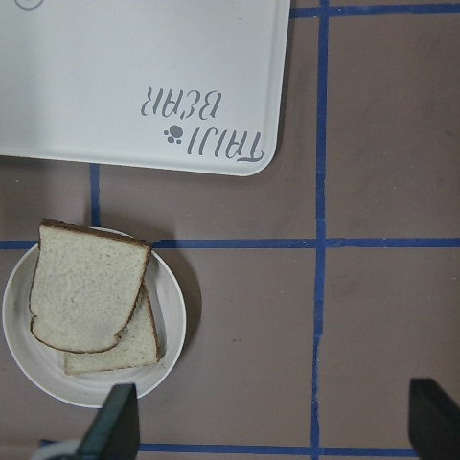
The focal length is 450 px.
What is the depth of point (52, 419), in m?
0.513
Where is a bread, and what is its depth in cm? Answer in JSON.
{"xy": [89, 270], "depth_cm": 44.1}
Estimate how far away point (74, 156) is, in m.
0.475
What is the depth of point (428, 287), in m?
0.472
